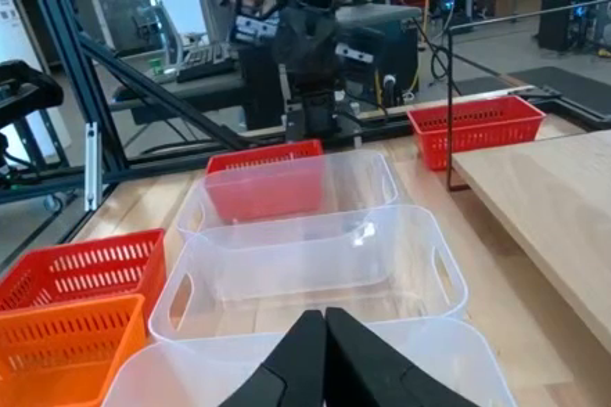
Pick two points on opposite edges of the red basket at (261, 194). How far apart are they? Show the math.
Real span: about 13.9 cm
Opposite edges: (208, 191), (322, 174)
Apparent span = sqrt((322 - 208)^2 + (191 - 174)^2) = 115 px
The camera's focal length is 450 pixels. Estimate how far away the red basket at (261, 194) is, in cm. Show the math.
Distance = focal length * real span / apparent span = 450 * 13.9 / 115 = 54.4 cm
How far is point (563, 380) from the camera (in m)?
0.28
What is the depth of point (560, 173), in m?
0.42
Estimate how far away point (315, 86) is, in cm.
70.8
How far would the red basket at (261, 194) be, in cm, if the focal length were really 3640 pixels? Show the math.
Distance = focal length * real span / apparent span = 3640 * 13.9 / 115 = 440.0 cm
